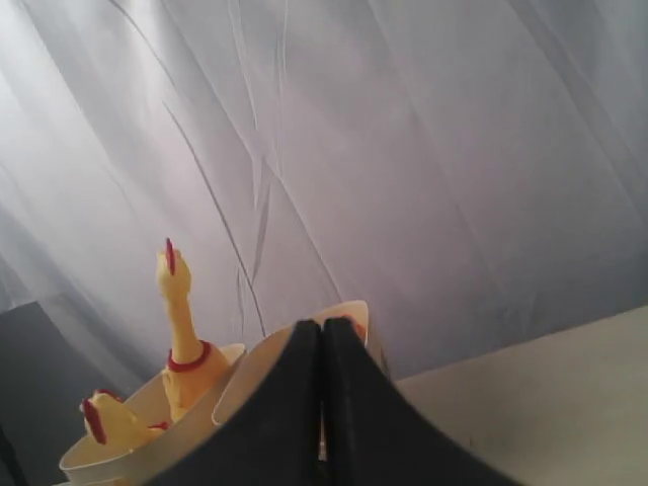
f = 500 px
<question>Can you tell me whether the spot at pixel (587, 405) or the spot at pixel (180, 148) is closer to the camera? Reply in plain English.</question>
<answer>The spot at pixel (587, 405) is in front.</answer>
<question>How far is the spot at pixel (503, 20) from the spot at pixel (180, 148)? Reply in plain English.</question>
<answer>Best guess: 0.561 metres.</answer>
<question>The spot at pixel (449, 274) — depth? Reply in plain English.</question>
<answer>About 0.824 metres from the camera.</answer>
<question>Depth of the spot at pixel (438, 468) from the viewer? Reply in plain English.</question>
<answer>That's 0.061 metres.</answer>
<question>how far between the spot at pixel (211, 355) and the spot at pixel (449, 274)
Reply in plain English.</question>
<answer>0.405 metres or so.</answer>
